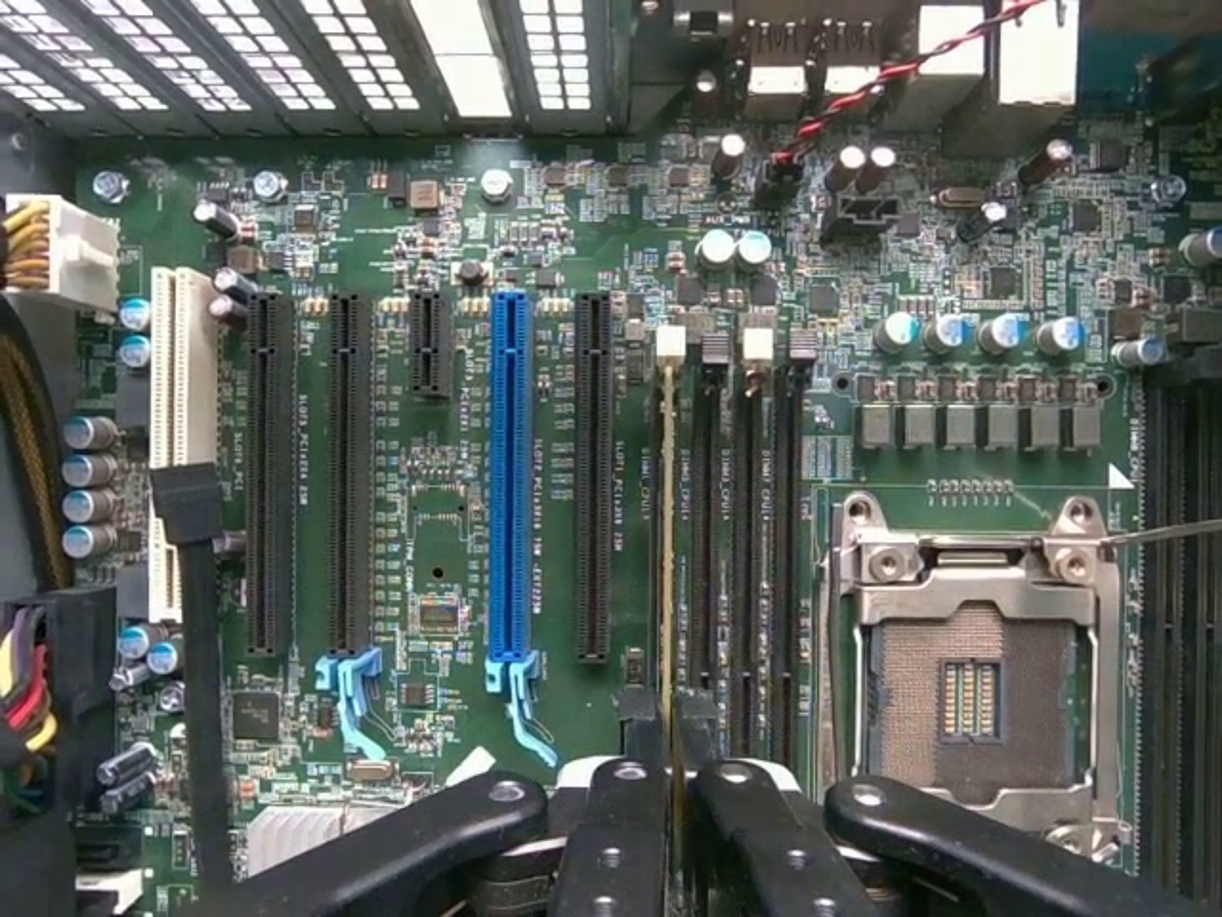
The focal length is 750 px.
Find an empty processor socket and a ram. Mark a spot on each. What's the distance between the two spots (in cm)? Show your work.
Empty processor socket: pixel (974, 669), depth ≈ 18.8 cm
Ram: pixel (667, 518), depth ≈ 18.6 cm
Difference in the image plane ≈ 8.7 cm
Depth difference = 18.8 − 18.6 = 0.2 cm
Total distance = √(difference in the image plane² + depth difference²) = √(8.7² + 0.2²) = 8.7 cm
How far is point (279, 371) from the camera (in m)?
0.19
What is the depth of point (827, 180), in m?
0.19
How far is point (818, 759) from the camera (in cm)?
18.9
